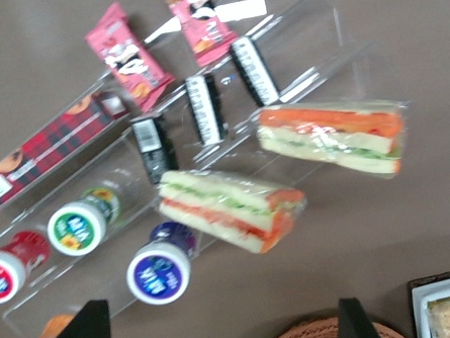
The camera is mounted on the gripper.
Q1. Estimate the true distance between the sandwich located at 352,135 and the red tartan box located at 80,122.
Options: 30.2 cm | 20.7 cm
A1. 30.2 cm

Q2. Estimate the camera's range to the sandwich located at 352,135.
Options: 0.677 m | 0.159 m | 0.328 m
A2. 0.328 m

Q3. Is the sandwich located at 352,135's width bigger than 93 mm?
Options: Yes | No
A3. No

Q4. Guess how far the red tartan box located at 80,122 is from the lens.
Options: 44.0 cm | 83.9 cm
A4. 44.0 cm

